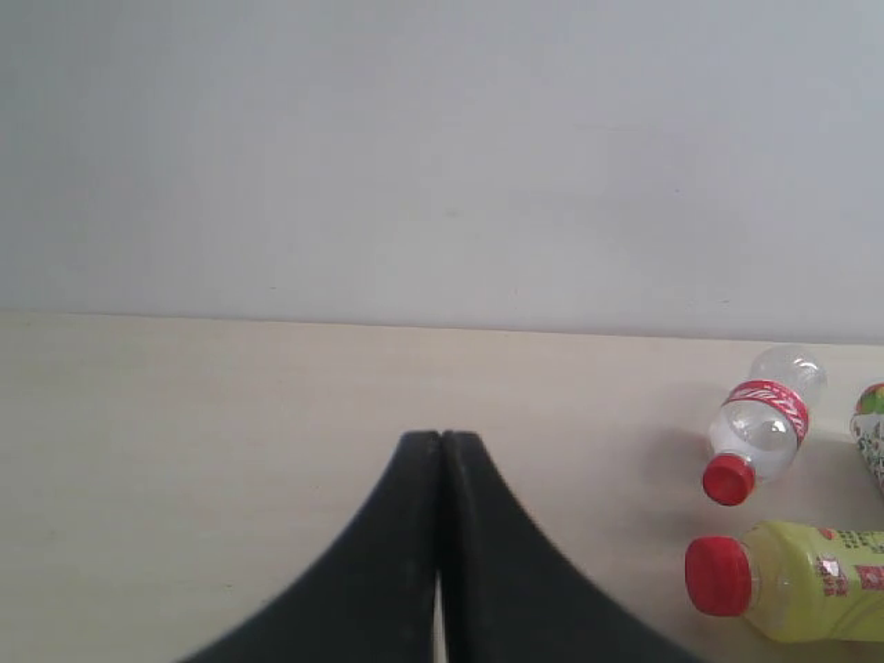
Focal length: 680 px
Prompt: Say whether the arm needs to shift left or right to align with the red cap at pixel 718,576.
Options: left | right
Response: right

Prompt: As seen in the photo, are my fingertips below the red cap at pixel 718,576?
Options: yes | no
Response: no

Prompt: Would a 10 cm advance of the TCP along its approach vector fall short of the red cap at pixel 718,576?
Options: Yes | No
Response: Yes

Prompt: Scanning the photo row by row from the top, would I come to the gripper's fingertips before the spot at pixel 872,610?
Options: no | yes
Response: yes

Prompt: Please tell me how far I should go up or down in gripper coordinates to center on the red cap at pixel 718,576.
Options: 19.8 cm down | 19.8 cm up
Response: 19.8 cm down

